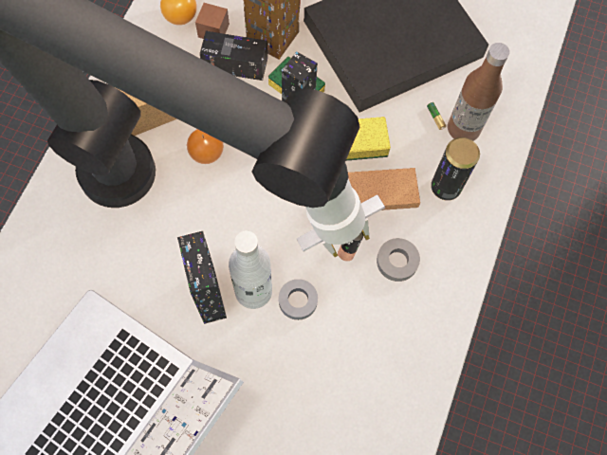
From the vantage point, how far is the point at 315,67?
113.6 cm

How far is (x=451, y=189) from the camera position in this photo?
1197mm

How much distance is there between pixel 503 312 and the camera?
1907 millimetres

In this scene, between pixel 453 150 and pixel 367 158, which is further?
pixel 367 158

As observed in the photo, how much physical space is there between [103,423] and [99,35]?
22.69 inches

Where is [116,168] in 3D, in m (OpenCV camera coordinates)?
(-0.293, -0.093, 1.158)

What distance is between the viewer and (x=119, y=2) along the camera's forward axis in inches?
87.74

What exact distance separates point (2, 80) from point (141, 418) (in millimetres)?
1395

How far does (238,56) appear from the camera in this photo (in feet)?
4.186

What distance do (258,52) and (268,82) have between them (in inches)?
2.29

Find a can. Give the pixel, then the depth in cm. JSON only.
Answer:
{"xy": [454, 168], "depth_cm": 113.2}

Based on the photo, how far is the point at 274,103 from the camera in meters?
0.854

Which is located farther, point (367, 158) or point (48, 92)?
point (367, 158)

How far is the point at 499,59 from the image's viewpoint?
1.077 m

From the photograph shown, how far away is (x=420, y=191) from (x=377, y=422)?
15.39 inches

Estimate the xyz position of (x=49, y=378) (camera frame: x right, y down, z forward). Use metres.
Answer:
(-0.382, 0.228, 1.115)

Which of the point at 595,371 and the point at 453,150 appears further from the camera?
the point at 595,371

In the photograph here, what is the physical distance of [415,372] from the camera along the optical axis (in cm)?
114.2
